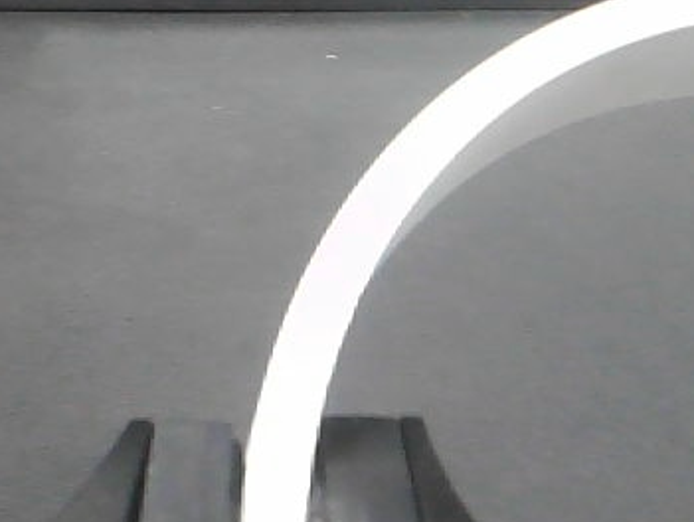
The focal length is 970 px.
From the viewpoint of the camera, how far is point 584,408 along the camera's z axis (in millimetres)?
563

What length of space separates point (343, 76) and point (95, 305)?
0.403m

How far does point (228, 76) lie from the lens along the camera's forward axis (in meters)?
0.857

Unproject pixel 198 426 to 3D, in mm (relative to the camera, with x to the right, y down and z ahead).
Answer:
(-17, 19, 116)

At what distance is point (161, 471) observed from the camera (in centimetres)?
10.8

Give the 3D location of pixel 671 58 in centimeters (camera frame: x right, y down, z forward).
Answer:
(5.0, -3.2, 15.8)

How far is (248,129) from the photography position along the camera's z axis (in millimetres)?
781

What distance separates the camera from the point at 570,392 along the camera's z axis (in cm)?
57.3

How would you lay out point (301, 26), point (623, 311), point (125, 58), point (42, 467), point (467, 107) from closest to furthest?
1. point (467, 107)
2. point (42, 467)
3. point (623, 311)
4. point (125, 58)
5. point (301, 26)

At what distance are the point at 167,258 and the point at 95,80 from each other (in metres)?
0.264

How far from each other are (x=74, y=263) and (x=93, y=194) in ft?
0.277

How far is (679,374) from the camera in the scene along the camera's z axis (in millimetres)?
601

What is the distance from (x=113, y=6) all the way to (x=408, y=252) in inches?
17.64

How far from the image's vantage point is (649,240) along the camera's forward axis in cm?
72.3

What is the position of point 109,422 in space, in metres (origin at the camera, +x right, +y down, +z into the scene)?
(-0.120, 0.082, 0.494)

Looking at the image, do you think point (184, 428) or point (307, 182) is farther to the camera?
point (307, 182)

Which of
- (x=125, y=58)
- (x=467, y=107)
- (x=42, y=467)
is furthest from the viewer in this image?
(x=125, y=58)

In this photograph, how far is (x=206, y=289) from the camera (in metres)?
0.598

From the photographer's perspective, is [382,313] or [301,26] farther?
[301,26]

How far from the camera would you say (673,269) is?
27.42 inches

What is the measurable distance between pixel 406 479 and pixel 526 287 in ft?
1.837

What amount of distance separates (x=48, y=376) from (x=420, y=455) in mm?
440

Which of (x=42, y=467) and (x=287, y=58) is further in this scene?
(x=287, y=58)
